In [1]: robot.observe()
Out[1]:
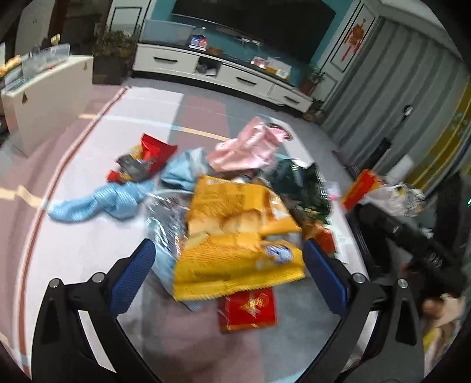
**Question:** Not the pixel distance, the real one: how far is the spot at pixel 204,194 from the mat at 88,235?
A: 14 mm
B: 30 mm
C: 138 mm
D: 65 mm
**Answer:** C: 138 mm

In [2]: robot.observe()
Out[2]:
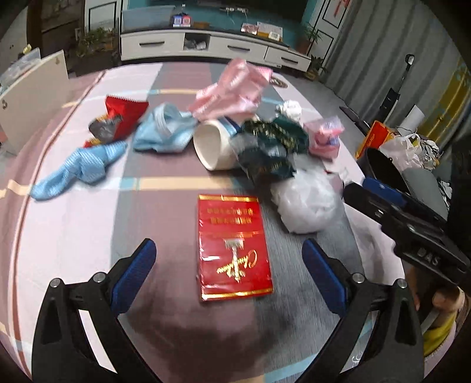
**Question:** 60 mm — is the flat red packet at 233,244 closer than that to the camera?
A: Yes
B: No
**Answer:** B: No

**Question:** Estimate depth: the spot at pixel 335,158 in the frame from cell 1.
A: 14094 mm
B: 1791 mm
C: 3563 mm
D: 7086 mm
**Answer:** B: 1791 mm

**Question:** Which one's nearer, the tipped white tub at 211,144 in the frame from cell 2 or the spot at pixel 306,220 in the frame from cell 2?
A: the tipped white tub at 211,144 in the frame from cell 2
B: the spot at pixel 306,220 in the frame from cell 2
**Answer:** B: the spot at pixel 306,220 in the frame from cell 2

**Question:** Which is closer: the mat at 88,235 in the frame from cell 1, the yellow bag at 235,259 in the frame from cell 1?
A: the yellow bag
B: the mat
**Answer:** A: the yellow bag

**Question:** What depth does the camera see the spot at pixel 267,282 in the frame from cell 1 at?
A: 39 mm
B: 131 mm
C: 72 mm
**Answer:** B: 131 mm

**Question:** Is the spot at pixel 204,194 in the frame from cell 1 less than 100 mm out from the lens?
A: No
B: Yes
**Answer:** A: No

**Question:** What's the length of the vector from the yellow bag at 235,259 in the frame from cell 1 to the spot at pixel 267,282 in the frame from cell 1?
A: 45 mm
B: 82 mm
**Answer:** A: 45 mm

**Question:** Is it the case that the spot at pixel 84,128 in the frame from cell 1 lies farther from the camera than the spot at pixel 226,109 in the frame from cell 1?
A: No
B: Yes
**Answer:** A: No

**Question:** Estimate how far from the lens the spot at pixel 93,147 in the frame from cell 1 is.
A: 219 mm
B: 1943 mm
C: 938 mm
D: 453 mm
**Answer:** A: 219 mm

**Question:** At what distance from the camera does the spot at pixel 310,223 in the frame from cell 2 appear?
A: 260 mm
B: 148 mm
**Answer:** B: 148 mm

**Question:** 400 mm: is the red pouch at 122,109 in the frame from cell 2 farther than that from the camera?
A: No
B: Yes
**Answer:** A: No

